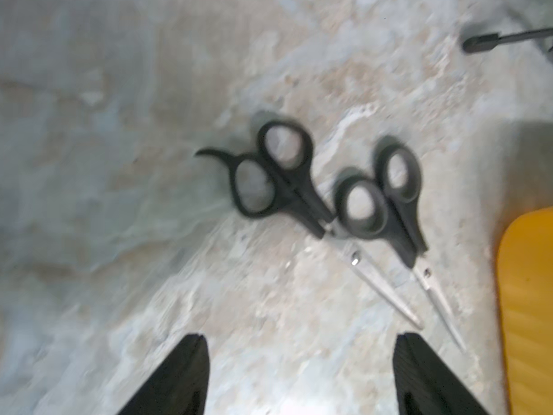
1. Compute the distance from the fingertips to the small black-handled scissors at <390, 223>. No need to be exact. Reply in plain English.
The fingertips are 10 cm from the small black-handled scissors at <390, 223>.
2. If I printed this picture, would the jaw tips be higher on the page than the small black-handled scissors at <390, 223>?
No.
